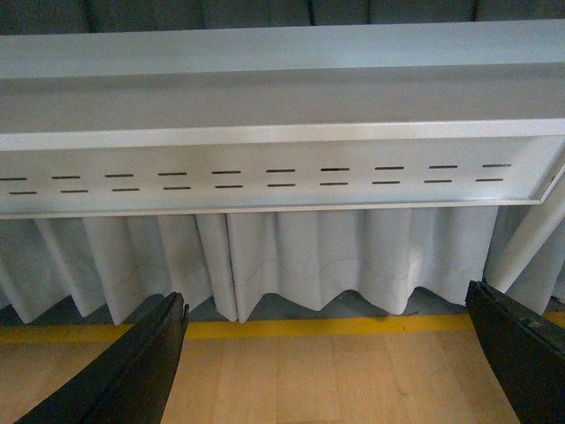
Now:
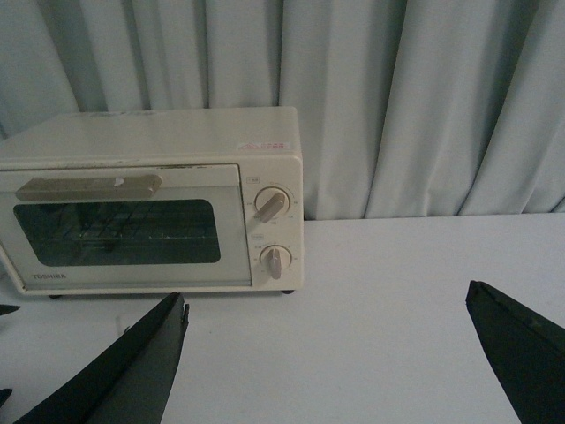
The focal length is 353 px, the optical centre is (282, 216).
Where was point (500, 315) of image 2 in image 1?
on the gripper
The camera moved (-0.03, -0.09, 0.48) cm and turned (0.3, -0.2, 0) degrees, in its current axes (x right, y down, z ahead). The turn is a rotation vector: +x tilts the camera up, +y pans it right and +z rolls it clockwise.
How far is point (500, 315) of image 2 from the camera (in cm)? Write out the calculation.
In image 1: it moves with the camera, so can't triangulate
Depth ~ 8.6 cm
